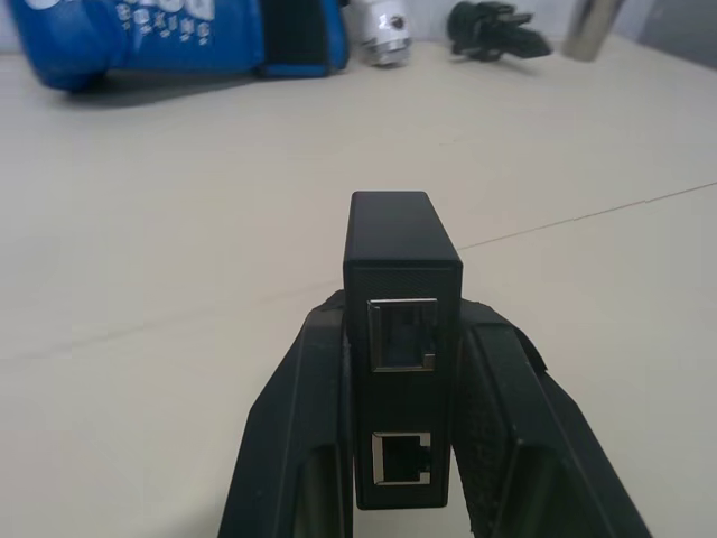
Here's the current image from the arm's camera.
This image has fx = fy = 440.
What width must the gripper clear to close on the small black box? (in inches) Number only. 0.7
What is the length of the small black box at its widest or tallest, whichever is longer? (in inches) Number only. 2.6
